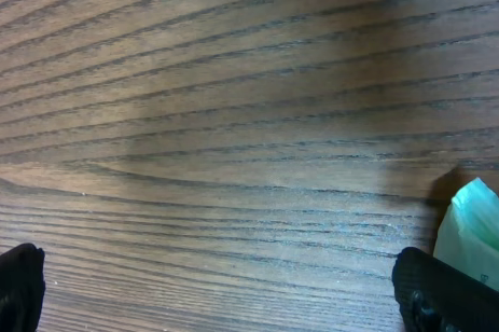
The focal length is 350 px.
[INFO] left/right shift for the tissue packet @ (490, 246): 6.9cm to the right
